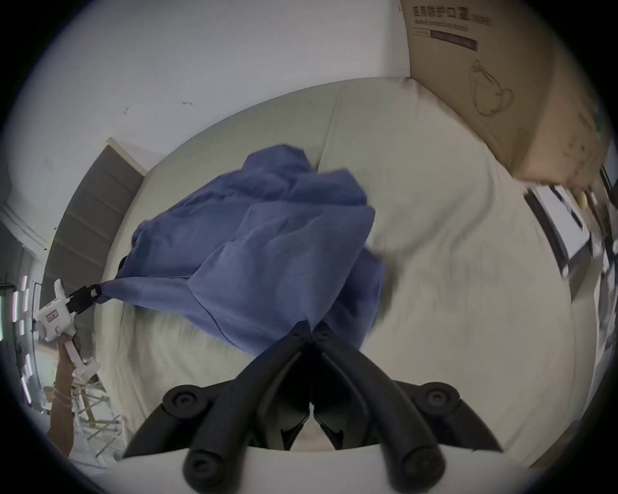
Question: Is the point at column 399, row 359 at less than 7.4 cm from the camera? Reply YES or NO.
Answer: NO.

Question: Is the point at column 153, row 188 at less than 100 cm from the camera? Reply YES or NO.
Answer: YES.

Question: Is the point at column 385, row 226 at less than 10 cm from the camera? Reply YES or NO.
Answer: NO.

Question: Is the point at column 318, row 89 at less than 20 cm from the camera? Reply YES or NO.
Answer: NO.

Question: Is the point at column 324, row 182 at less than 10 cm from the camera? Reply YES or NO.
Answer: NO.

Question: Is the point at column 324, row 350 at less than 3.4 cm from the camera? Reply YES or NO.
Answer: NO.

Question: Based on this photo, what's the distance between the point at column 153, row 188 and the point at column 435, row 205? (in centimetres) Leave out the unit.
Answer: 91.3

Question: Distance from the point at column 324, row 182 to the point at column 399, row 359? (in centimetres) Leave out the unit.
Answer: 22.2

